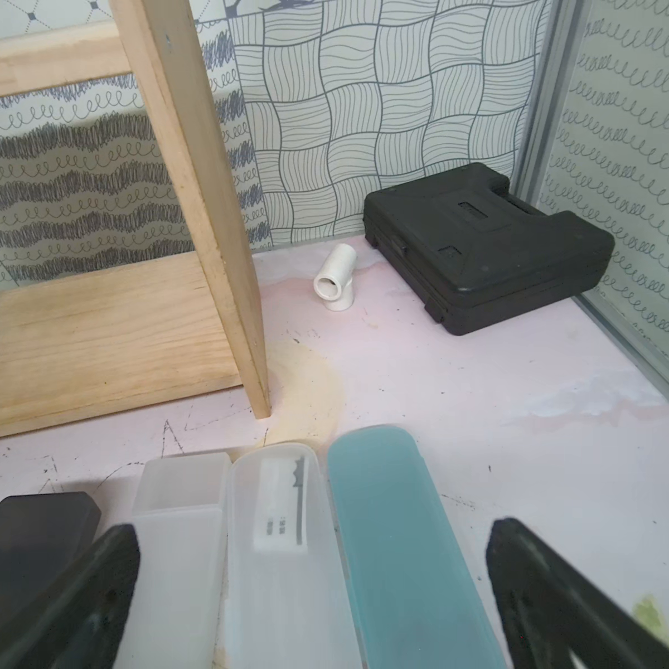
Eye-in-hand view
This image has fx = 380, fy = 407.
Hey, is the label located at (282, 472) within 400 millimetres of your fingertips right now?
yes
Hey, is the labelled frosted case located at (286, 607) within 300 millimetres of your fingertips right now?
yes
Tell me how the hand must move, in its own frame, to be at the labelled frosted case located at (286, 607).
left by 15 millimetres, down by 165 millimetres, forward by 75 millimetres
